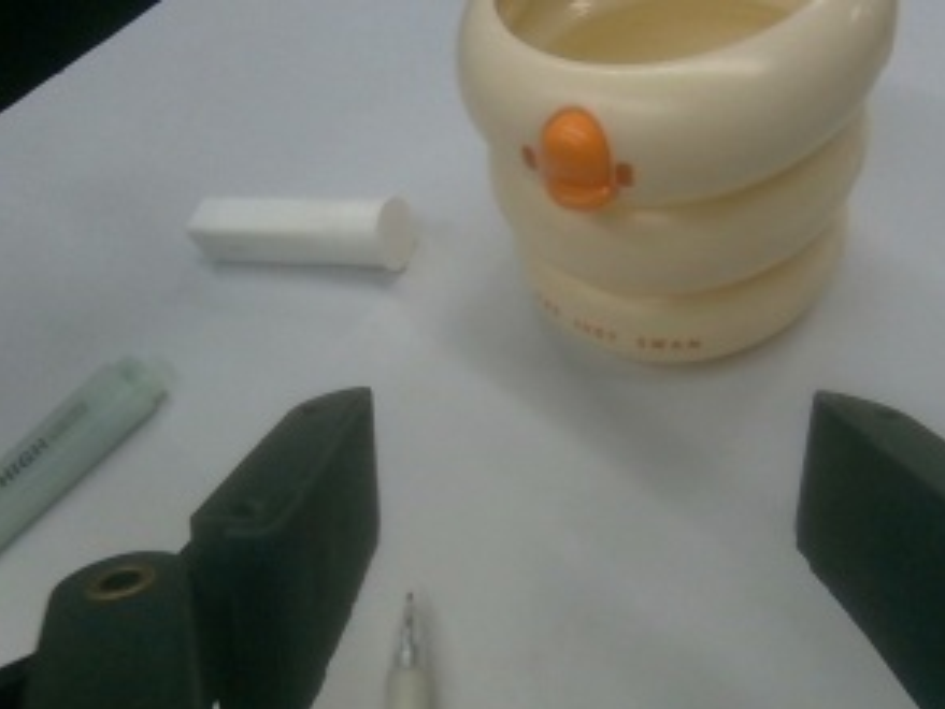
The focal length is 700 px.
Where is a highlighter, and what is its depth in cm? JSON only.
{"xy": [4, 497], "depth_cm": 23.2}
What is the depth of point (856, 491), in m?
0.086
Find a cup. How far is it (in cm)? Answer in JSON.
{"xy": [678, 178], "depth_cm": 15.0}
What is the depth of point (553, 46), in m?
0.197
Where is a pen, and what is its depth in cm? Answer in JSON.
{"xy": [411, 704], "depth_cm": 18.0}
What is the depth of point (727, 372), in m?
0.214
